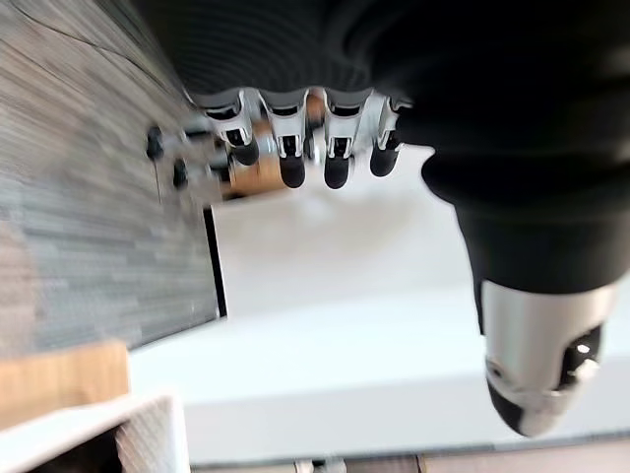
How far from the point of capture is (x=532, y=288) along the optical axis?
0.065 meters

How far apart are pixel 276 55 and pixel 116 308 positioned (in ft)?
3.935

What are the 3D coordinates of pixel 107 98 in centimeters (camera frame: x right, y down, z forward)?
(-77.0, -56.0, 110.2)

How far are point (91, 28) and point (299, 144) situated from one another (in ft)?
4.600

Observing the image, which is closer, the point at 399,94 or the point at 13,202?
the point at 399,94

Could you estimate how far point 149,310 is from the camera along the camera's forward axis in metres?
1.186

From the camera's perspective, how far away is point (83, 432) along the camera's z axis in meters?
0.261

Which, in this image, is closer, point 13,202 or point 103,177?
point 13,202

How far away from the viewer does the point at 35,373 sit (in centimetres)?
33.8

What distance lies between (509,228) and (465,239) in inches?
0.51

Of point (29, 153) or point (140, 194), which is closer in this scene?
point (29, 153)

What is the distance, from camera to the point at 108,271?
3.336 feet

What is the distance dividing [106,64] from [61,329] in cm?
94.7

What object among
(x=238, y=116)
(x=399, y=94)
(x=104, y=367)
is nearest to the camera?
(x=399, y=94)

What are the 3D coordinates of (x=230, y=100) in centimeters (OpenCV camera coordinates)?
(-2.7, -4.5, 9.0)

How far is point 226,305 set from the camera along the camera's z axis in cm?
152.5

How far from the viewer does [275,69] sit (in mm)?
70

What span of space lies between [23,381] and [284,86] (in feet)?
1.429

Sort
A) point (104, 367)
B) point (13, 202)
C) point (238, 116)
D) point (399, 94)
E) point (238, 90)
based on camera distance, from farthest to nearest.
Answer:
point (13, 202) → point (104, 367) → point (238, 116) → point (238, 90) → point (399, 94)

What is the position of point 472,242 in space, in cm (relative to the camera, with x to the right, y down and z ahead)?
(3.5, -0.3, 7.1)

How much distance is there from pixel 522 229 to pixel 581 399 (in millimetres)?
476

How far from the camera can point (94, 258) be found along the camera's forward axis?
3.161ft

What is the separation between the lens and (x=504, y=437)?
39.8 cm
